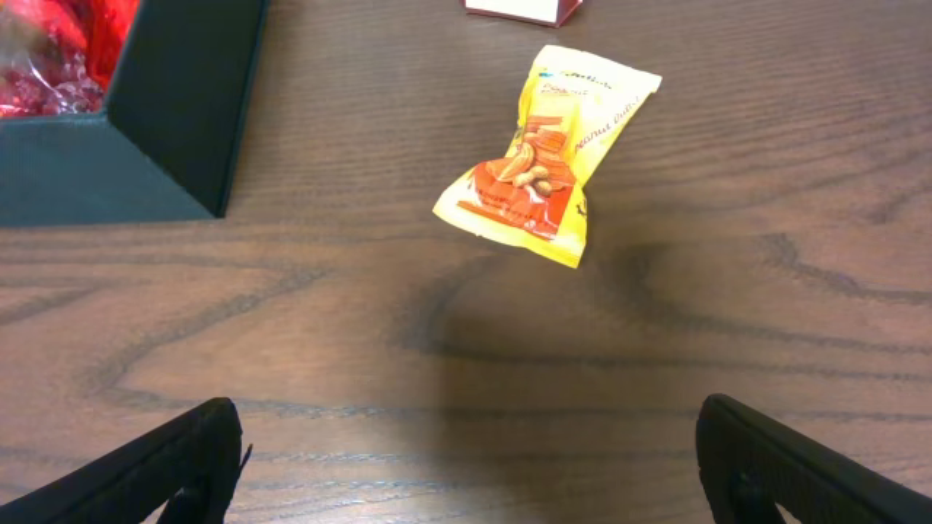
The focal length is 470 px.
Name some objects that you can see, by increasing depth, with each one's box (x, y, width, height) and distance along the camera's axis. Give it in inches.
- dark green box: [0, 0, 268, 226], 7.6 in
- yellow snack packet: [434, 45, 227, 223], 8.2 in

